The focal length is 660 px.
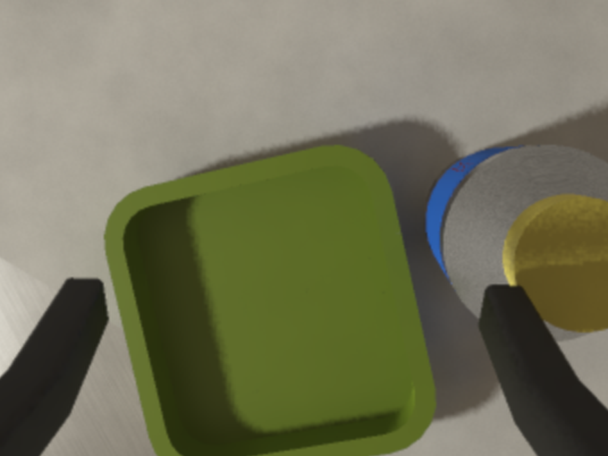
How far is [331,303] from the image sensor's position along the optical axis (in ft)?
0.869

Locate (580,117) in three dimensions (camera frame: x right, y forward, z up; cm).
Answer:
(10.4, 25.0, 4.2)

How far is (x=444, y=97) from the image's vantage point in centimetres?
25.4

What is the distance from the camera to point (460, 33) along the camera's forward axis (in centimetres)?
25.1

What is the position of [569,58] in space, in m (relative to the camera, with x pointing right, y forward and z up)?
(0.100, 0.248, 0.064)

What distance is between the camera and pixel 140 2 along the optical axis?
26.3 cm

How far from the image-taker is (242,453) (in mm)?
263

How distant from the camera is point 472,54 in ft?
0.825

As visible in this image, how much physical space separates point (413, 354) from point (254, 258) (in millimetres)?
72

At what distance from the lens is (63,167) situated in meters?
0.274

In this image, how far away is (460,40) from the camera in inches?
9.89
